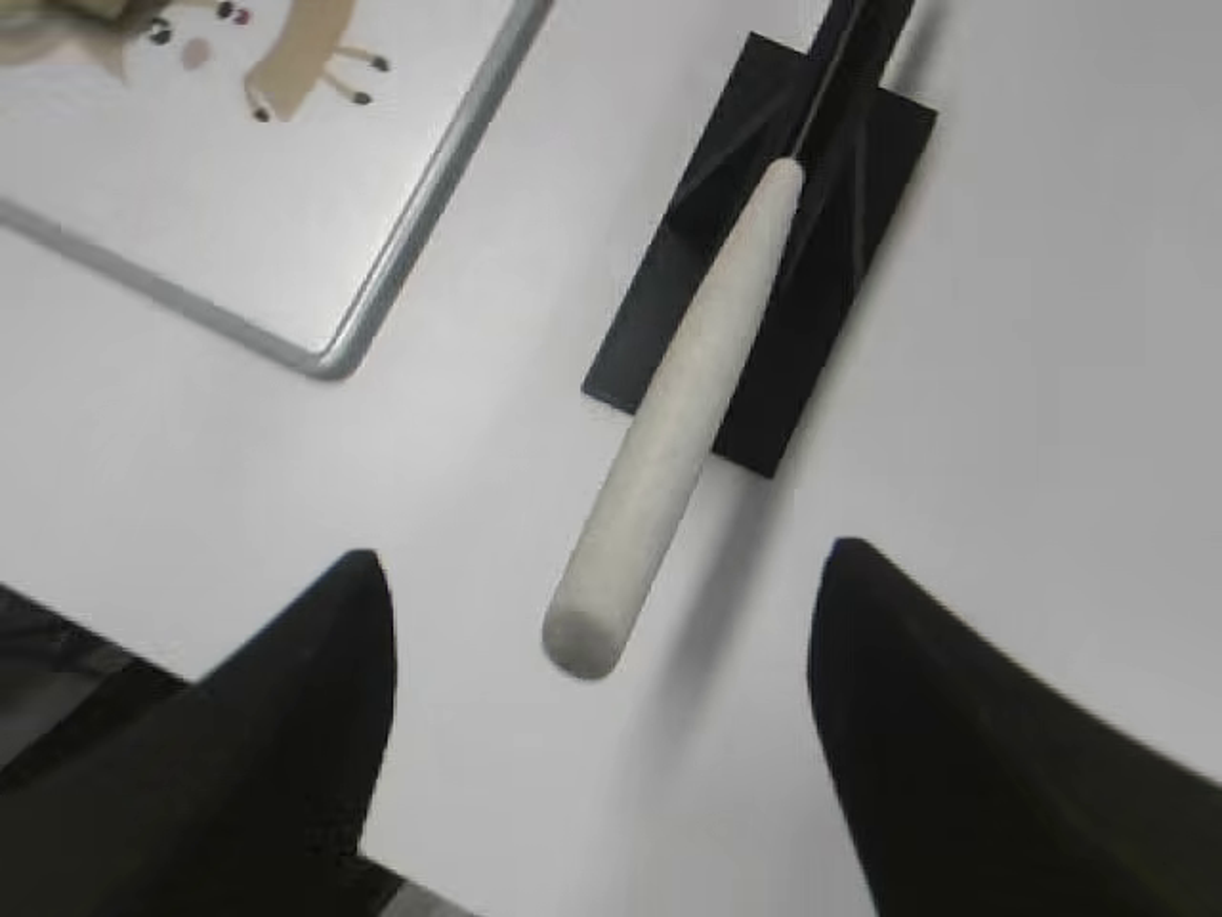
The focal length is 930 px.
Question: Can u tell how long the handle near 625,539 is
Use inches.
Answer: 5.2 in

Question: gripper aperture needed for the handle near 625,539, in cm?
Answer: 1.8 cm

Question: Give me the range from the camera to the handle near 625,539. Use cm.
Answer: 20.3 cm

